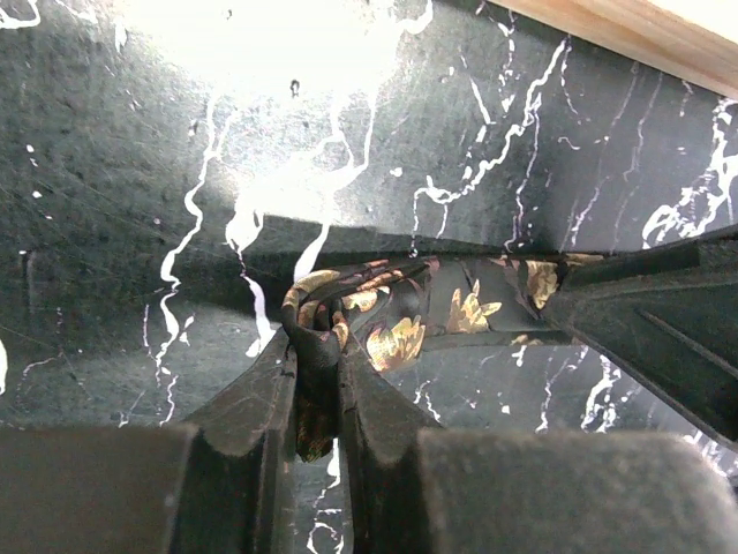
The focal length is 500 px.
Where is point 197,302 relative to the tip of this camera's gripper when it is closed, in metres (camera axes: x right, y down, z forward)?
(-0.042, -0.010, 0.016)

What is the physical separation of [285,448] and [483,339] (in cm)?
14.1

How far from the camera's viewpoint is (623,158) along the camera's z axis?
237 millimetres

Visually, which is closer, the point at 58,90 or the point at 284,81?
the point at 58,90

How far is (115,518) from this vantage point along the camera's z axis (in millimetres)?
29

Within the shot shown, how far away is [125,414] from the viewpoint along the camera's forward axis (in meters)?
0.17

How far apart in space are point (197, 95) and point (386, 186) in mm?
73

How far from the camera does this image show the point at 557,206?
9.00 inches

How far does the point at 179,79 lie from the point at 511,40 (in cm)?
11.9

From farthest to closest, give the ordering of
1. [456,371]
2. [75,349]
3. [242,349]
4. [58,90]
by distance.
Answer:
1. [456,371]
2. [242,349]
3. [75,349]
4. [58,90]

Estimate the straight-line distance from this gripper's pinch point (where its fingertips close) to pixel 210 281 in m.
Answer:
0.04

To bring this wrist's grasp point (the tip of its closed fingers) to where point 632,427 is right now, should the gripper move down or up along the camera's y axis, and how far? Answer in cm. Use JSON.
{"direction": "down", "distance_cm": 8.1}

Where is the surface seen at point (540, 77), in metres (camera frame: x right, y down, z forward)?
(0.065, -0.076, 0.197)

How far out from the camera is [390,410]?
86 millimetres

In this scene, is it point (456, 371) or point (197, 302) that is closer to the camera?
point (197, 302)

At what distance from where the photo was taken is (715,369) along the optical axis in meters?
0.18

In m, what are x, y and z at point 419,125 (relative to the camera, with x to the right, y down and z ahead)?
(0.017, -0.054, 0.180)

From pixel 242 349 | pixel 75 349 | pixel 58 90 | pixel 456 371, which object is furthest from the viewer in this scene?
pixel 456 371

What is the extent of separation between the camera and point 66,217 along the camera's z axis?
13.6 cm

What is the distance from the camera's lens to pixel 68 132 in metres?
0.13

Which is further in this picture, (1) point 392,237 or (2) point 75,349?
(1) point 392,237

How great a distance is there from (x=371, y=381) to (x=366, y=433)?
2.8cm

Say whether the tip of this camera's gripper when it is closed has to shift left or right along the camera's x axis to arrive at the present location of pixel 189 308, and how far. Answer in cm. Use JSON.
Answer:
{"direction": "left", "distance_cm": 4.5}

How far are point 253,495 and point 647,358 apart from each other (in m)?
0.19

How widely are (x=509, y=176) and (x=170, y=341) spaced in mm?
146

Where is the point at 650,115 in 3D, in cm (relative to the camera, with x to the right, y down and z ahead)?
(12.7, -7.3, 23.5)

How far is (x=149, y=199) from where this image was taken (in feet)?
0.47
